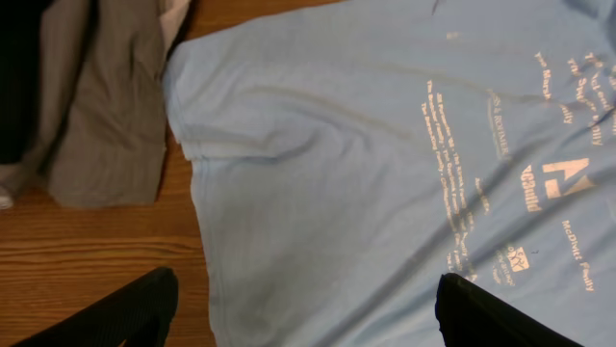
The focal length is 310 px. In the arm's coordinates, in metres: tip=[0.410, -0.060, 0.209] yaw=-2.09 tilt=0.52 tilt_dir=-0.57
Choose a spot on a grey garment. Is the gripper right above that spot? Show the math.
Grey garment: pixel (392, 124)
Where the gripper would land: (300, 221)
Offset right in the picture ≈ 0.090 m
Offset up in the picture ≈ 0.098 m
Picture right, in the arm's axes = (cos(yaw), sin(yaw)) = (cos(-2.09), sin(-2.09)) = (-0.496, -0.868)
Picture up, in the arm's axes = (-sin(yaw), cos(yaw)) = (0.868, -0.496)
Move = offset right × picture right + offset up × picture up = 0.090 × (-0.496, -0.868) + 0.098 × (0.868, -0.496) = (0.040, -0.127) m
New position = tip + move = (0.410, -0.060) + (0.040, -0.127) = (0.450, -0.187) m
Distance to move = √(0.040² + (-0.127)²) = 0.133 m
Lined up (within 0.02 m)? 0.133 ≥ 0.02, so no
